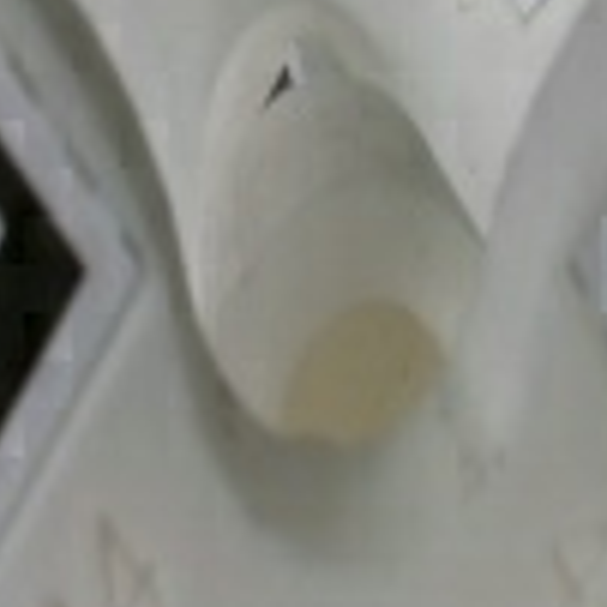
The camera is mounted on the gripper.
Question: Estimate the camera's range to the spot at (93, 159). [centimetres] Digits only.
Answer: 6.1

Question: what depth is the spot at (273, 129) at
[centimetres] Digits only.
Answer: 15.2

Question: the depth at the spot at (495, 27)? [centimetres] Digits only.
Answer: 20.7

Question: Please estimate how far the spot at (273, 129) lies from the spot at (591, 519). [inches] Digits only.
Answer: 3.5

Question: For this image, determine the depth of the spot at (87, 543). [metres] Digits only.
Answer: 0.067

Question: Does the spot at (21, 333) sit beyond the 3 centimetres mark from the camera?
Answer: yes

